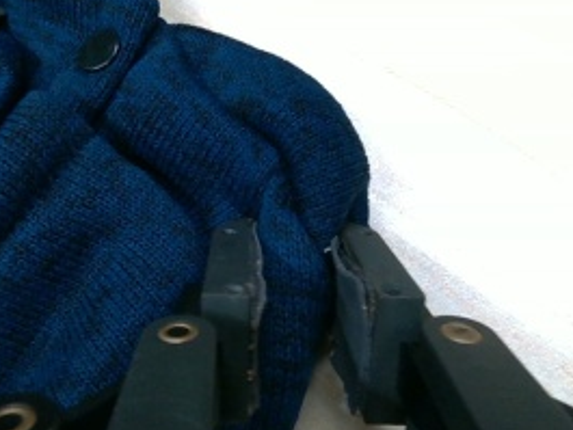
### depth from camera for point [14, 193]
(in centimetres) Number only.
8.4

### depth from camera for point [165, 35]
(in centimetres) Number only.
9.7

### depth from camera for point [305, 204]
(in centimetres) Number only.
8.8

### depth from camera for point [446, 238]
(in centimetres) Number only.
11.8

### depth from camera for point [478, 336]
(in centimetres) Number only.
6.9

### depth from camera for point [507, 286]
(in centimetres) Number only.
11.4

